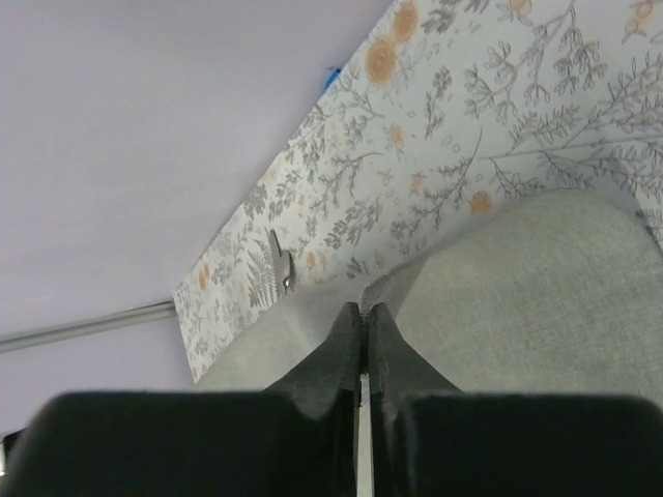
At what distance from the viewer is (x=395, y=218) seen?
39.6 cm

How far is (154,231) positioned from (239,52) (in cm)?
37.7

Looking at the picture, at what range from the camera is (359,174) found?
1.409 feet

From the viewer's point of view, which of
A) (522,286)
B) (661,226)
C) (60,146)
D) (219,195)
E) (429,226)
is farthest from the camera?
(219,195)

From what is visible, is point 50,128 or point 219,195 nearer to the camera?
point 50,128

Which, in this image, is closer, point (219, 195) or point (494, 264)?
point (494, 264)

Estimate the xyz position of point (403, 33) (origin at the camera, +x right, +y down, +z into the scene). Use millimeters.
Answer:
(59, -174, 359)

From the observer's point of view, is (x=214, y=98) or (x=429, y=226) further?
(x=214, y=98)

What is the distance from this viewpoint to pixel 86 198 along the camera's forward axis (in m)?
0.531

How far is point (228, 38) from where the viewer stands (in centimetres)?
36.5

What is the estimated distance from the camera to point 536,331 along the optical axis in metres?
0.283

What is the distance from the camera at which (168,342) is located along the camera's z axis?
3.557 feet

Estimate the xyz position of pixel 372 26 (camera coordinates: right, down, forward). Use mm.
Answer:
(37, -195, 392)

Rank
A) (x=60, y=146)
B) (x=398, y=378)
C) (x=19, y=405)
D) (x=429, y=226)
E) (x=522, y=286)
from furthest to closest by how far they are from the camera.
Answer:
(x=19, y=405), (x=60, y=146), (x=429, y=226), (x=522, y=286), (x=398, y=378)

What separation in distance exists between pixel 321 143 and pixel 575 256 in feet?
0.959

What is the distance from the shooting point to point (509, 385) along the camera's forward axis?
30.0 cm

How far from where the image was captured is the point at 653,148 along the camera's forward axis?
0.220 m

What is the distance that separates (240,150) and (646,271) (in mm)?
433

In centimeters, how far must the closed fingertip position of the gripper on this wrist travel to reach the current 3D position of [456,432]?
11.8

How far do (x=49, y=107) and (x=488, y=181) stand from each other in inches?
13.82

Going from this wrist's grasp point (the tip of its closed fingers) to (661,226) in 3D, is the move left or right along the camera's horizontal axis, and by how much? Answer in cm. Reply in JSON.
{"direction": "right", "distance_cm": 16.2}

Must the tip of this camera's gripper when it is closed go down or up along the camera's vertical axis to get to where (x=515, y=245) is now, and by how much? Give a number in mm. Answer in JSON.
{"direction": "up", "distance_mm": 22}

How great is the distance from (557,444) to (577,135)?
270 millimetres

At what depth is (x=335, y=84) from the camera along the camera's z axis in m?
0.445

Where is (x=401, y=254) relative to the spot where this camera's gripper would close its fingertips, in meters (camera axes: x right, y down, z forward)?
(0.051, -0.015, 0.246)

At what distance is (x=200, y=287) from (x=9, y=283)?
0.298 m

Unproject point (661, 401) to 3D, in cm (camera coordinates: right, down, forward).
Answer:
(17.9, 8.3, 22.6)
